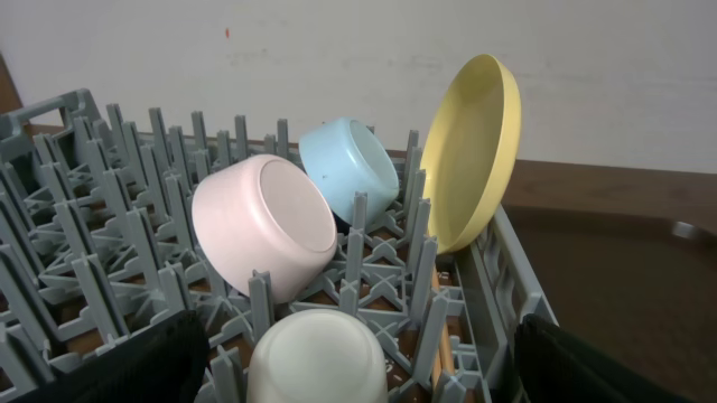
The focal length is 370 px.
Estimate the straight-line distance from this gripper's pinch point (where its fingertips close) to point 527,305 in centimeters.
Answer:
14.9

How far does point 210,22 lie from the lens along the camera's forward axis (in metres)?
0.521

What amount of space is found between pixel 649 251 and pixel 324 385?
0.442 m

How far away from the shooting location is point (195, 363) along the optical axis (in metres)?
0.092

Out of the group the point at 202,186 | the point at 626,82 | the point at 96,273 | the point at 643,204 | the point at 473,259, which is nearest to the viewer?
the point at 96,273

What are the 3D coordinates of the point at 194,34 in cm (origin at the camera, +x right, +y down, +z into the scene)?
(-24.5, -24.6, 52.9)

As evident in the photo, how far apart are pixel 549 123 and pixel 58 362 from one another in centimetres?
66.0

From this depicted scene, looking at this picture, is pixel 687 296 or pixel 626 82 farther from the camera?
pixel 626 82

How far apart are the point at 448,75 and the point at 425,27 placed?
0.079m

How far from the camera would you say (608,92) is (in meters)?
0.565

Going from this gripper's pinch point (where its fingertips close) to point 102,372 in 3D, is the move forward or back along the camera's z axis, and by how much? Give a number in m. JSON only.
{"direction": "back", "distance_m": 0.033}

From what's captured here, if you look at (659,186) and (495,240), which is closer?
(495,240)

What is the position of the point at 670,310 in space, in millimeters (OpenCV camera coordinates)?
(290, 102, 338)

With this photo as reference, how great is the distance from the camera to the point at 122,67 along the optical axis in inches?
21.82

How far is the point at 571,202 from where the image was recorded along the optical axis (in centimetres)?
50.2

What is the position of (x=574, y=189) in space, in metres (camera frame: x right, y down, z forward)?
(0.315, -0.018, 0.536)

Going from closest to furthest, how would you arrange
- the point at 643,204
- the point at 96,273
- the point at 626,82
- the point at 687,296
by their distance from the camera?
the point at 96,273
the point at 687,296
the point at 643,204
the point at 626,82

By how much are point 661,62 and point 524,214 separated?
1.139 feet

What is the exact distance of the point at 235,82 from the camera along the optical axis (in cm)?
56.3

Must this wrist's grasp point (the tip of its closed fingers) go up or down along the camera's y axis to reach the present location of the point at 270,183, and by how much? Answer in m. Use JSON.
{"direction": "up", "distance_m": 0.048}

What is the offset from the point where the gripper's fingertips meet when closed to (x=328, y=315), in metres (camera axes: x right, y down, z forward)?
(-0.014, 0.019, 0.075)

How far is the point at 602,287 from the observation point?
358 mm

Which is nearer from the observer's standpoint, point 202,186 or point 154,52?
point 202,186

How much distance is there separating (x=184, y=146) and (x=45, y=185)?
169 mm

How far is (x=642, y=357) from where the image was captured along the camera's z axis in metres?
0.290

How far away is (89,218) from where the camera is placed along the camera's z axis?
38.2 cm

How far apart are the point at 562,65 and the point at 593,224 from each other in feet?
0.829
